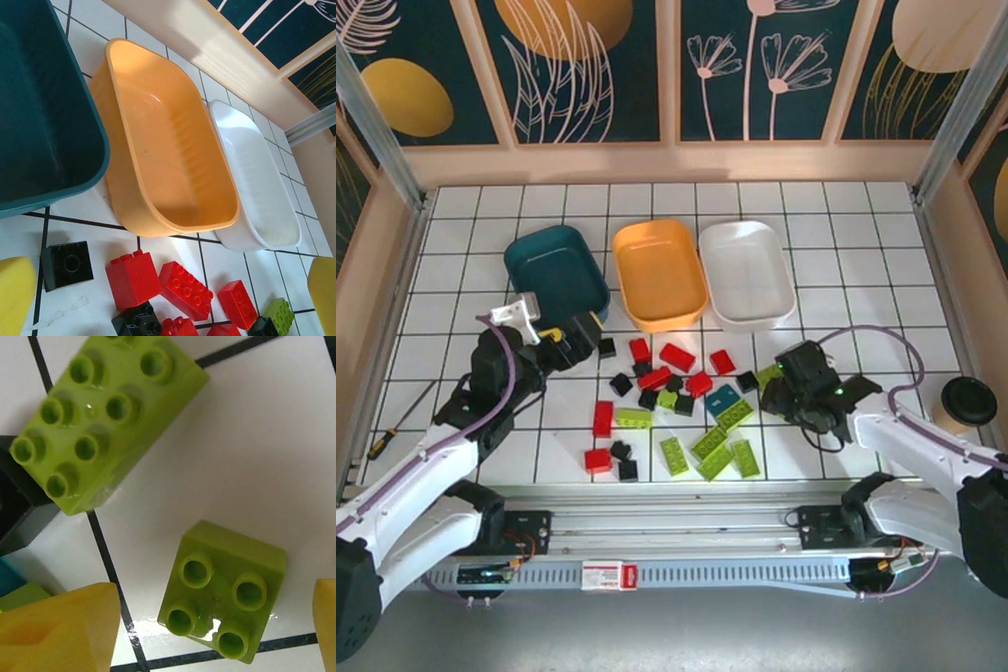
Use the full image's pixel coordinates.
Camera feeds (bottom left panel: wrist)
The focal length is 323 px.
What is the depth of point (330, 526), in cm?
10.2
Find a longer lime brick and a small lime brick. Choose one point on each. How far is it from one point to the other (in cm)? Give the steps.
Longer lime brick: pixel (102, 403), depth ≈ 9.7 cm
Small lime brick: pixel (223, 591), depth ≈ 9.3 cm
Offset across the image ≈ 6.6 cm
Depth offset = 9.7 − 9.3 = 0.4 cm
Distance = √(offset across the image² + depth offset²) = √(6.6² + 0.4²) = 6.6 cm
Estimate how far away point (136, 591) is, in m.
0.122
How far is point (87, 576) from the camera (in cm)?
12.7
